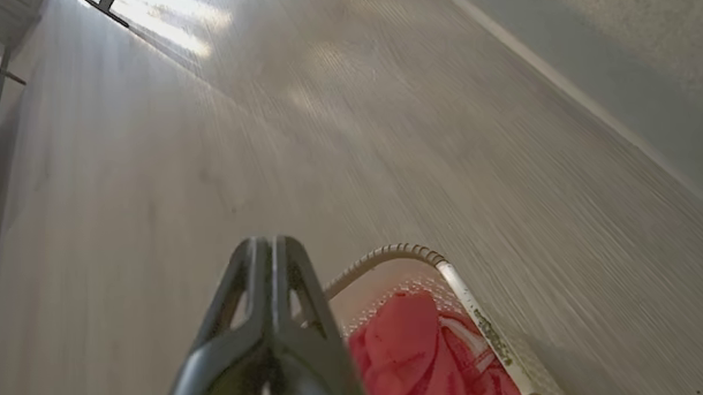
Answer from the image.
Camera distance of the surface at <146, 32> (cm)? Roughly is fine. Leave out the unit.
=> 159
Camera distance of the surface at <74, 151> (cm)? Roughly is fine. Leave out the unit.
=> 166
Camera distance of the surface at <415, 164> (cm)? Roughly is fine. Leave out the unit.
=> 70
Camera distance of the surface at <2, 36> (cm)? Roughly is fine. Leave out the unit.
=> 319
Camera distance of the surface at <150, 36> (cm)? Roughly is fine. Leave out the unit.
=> 157
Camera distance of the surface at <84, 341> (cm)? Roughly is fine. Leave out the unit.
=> 113
